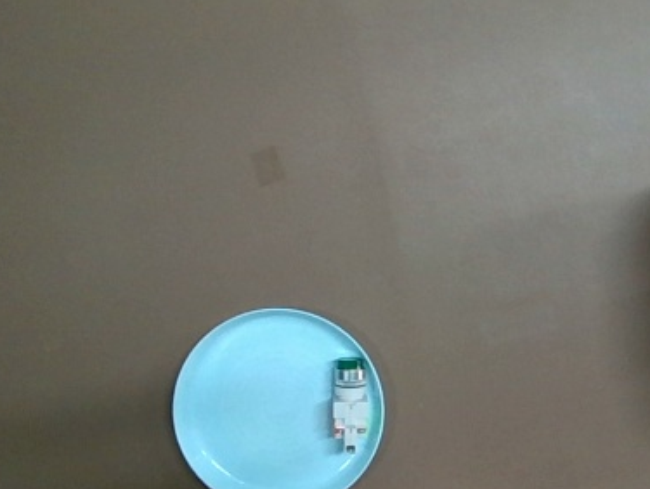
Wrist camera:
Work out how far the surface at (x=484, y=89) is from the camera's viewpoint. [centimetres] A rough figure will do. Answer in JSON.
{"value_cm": 59}
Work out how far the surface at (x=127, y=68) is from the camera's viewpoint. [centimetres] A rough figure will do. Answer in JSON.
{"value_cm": 61}
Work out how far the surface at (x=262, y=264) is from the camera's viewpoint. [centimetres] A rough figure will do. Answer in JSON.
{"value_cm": 60}
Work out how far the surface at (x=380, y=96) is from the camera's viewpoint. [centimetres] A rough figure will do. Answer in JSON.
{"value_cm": 60}
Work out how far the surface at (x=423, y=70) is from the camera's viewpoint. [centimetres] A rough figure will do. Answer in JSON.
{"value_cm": 59}
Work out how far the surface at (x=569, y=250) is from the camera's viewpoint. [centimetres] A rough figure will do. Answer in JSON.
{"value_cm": 59}
